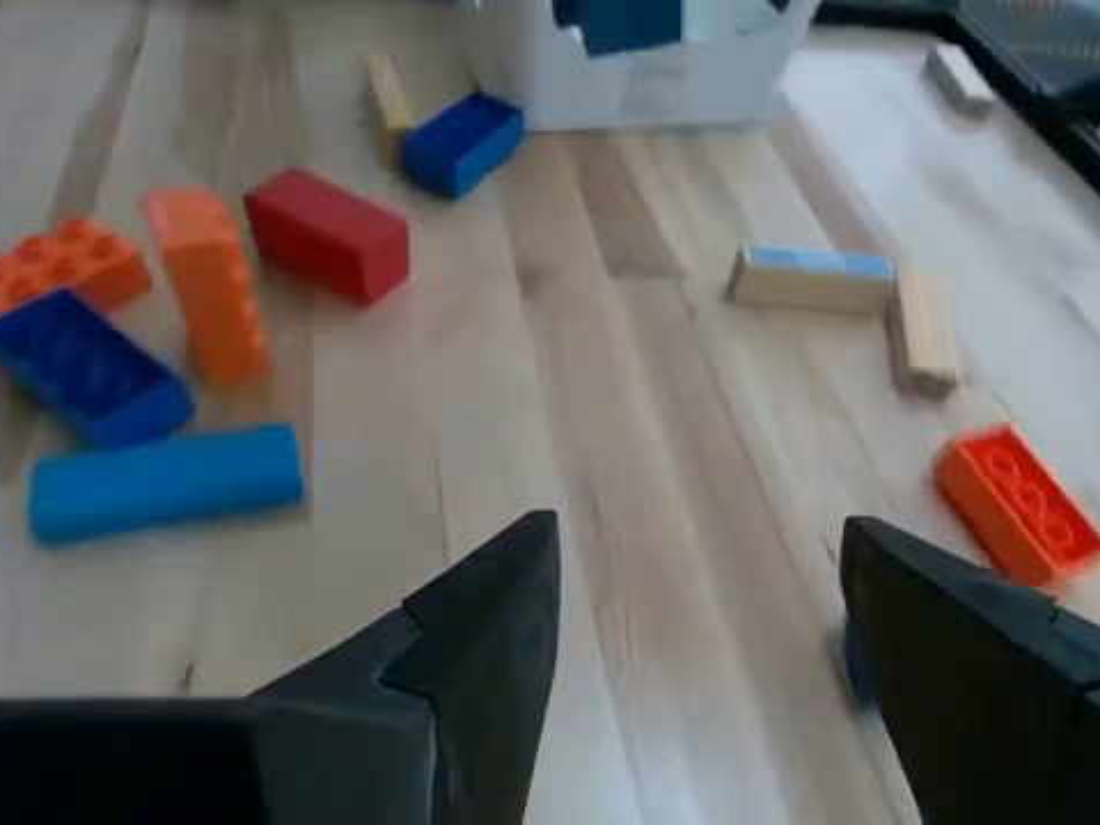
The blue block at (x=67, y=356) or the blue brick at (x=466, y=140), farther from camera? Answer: the blue brick
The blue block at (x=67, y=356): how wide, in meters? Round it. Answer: around 0.03 m
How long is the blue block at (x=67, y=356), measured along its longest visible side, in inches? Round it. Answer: around 3 in
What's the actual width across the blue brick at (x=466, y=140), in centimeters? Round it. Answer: around 3 cm
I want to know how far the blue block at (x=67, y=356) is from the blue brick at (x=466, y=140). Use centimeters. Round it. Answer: around 20 cm
